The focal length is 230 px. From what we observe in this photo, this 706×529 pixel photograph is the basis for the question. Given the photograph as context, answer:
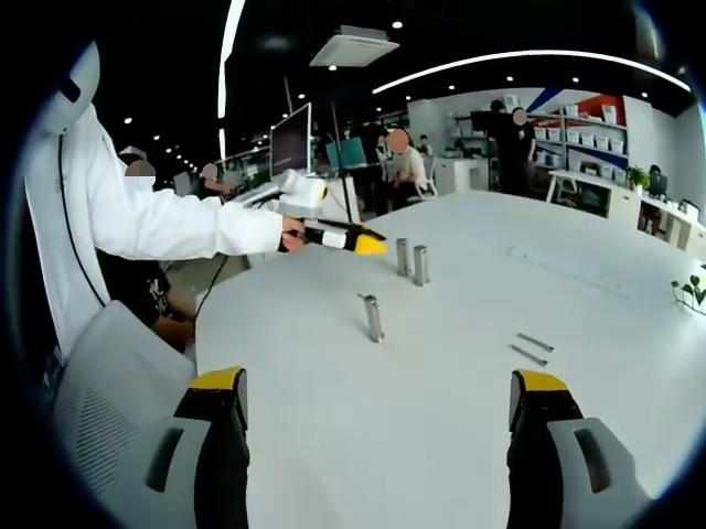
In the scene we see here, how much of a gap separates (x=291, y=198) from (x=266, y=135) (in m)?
5.113

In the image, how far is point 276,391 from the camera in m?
0.224

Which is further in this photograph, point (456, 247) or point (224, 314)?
point (456, 247)

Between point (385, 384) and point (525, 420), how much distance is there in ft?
0.594

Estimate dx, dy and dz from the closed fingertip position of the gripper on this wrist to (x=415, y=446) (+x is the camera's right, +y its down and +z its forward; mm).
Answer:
(37, 89, 29)

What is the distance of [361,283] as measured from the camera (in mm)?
407

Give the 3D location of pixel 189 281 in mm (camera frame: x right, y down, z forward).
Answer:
(-2359, 159, 2440)

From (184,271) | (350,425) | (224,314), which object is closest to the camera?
(350,425)

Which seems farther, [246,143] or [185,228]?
[246,143]

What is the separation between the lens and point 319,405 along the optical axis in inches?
8.12

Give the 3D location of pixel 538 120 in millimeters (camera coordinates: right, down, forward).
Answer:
(3757, -3268, 3280)

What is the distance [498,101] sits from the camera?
3.821m

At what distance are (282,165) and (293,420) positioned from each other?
0.855 metres

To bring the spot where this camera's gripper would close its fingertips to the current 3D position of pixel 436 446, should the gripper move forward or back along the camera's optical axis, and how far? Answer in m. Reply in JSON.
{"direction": "forward", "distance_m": 0.024}

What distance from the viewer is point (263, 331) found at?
0.324m

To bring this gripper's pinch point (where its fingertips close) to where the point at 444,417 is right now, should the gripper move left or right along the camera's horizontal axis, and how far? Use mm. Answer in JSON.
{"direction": "right", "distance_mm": 66}

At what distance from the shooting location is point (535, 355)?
0.670ft

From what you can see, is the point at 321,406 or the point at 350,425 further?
the point at 321,406

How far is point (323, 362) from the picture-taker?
10.24 inches

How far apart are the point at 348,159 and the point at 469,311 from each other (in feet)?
6.041

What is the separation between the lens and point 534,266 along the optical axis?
14.30 inches

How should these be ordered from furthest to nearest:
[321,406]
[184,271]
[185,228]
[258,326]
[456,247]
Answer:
[184,271], [456,247], [258,326], [185,228], [321,406]

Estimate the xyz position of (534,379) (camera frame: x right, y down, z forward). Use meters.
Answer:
(0.076, 0.050, 0.078)

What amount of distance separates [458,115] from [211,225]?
6.086 m

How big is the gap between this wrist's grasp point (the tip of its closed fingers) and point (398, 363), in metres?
0.129

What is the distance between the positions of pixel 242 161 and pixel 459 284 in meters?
5.320

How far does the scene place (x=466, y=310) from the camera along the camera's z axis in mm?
302
